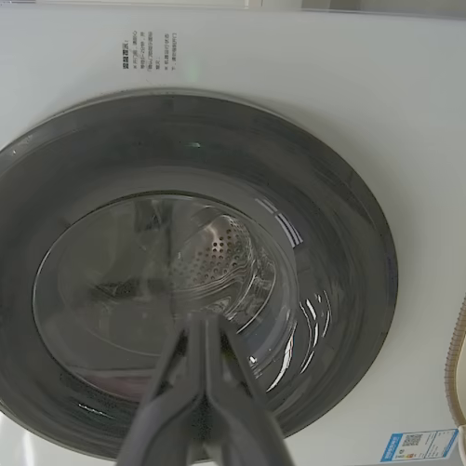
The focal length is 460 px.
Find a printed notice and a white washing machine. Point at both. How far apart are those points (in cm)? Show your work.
Printed notice: at (151, 45), depth ≈ 37.2 cm
White washing machine: at (93, 170), depth ≈ 38.8 cm
Offset in the image plane ≈ 11.1 cm
Depth offset = 38.8 - 37.2 = 1.6 cm
Distance = √(offset in the image plane² + depth offset²) = √(11.1² + 1.6²) = 11.2 cm
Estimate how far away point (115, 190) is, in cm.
41.0
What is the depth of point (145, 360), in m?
0.569
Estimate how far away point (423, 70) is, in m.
0.395
